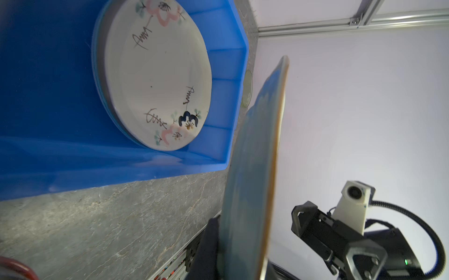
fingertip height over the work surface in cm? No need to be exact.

18 cm.

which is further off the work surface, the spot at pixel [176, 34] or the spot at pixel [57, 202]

The spot at pixel [176, 34].

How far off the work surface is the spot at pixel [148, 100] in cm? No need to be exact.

4 cm.

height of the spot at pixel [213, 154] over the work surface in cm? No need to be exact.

7 cm.

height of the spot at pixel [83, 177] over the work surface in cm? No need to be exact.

10 cm.

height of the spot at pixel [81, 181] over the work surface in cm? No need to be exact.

10 cm.

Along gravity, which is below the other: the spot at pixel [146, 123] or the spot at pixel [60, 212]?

The spot at pixel [60, 212].

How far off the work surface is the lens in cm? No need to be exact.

21 cm.

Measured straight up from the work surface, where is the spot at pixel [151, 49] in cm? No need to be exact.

3 cm.

